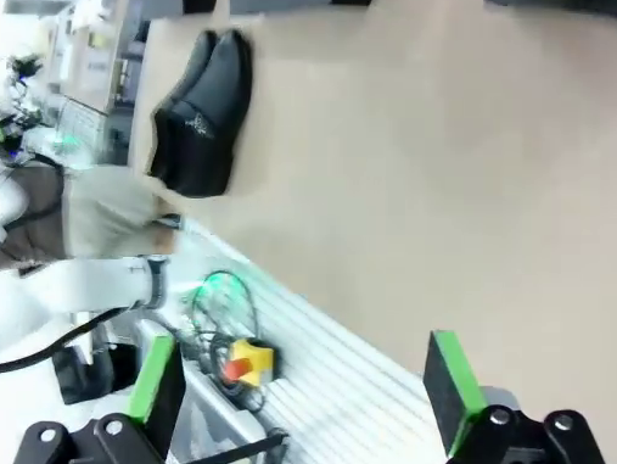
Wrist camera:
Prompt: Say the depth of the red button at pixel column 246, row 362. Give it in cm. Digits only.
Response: 81.4

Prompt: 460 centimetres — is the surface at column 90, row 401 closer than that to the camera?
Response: Yes

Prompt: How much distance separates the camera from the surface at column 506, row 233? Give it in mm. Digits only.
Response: 369

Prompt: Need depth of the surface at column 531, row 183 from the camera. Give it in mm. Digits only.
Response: 349

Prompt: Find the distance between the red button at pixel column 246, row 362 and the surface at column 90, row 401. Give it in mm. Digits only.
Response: 2591

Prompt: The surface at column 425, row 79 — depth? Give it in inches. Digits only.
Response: 16.7

